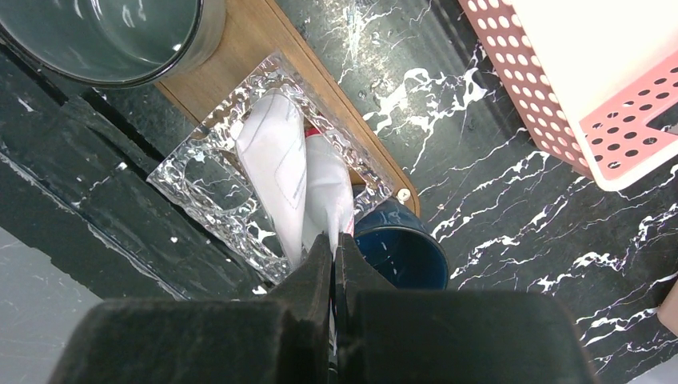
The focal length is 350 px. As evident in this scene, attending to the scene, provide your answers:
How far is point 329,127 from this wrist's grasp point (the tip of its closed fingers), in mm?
62

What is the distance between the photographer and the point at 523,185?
338mm

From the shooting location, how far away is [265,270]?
0.706 ft

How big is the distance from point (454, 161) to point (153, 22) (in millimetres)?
260

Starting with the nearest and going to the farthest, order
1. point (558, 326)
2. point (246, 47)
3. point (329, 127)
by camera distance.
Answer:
point (558, 326), point (329, 127), point (246, 47)

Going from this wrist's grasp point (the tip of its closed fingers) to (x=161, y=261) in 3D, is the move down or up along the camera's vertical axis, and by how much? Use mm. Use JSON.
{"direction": "down", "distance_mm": 44}

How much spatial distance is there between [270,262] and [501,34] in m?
0.218

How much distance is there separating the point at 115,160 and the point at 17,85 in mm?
81

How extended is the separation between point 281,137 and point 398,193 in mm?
174

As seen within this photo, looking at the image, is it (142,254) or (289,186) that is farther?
(142,254)

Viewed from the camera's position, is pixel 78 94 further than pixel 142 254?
No

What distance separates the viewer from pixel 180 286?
33.6 cm

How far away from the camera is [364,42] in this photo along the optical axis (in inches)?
10.67

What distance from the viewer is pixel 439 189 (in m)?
0.328

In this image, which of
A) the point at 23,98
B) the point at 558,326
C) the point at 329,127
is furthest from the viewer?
the point at 23,98

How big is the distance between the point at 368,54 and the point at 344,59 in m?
0.020

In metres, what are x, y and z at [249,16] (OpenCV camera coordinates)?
(-0.061, -0.120, 0.231)

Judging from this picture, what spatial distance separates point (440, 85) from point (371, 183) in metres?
0.143

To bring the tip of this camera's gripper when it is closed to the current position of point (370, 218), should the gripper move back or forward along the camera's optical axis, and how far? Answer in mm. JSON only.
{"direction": "forward", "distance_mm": 66}

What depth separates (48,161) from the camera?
0.278 m

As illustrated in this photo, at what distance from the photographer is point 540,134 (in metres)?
0.294

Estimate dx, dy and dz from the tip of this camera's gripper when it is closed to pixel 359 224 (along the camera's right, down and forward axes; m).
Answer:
(0.020, 0.000, 0.063)

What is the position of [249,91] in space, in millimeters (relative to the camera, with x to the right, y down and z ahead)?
(-45, -52, 173)

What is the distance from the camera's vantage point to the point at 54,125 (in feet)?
0.882

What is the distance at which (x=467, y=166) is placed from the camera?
0.323 meters

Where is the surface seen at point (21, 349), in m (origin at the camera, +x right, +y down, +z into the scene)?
(-0.314, 0.152, 0.339)
